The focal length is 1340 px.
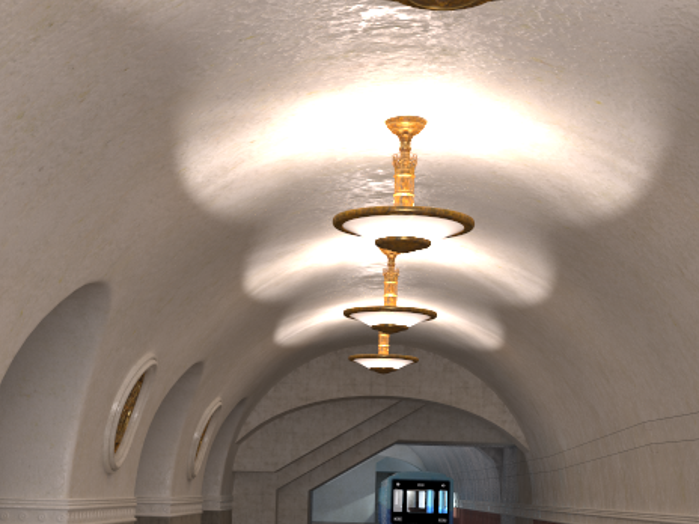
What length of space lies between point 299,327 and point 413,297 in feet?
6.54

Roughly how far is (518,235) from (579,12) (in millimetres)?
5506

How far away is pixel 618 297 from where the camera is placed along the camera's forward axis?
12.3 m

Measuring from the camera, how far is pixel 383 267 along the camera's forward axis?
15.8 metres

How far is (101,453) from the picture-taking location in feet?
40.3

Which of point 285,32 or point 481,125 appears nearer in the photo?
point 285,32

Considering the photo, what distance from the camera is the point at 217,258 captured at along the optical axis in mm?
12183

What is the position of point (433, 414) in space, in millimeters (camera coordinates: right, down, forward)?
(1639, 2999, 26074)

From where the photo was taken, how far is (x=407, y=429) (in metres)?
26.0

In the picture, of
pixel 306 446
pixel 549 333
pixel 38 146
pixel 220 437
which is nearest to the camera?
pixel 38 146

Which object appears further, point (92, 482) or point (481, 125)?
point (92, 482)

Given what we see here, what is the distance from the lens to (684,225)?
9.41 meters

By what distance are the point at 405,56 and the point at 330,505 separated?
53.8 metres

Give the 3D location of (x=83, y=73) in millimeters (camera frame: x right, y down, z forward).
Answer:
(-1325, -937, 6729)

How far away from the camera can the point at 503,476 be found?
29498mm

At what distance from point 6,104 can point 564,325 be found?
378 inches

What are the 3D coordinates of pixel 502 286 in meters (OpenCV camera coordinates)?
(1.74, 0.29, 15.28)

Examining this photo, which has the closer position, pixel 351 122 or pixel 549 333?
pixel 351 122

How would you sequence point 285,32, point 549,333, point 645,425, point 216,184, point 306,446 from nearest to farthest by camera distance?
point 285,32, point 216,184, point 645,425, point 549,333, point 306,446

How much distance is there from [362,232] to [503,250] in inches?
167

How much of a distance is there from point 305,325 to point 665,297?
8910 millimetres

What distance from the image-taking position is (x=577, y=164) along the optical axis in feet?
32.0

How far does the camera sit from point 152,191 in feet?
30.1
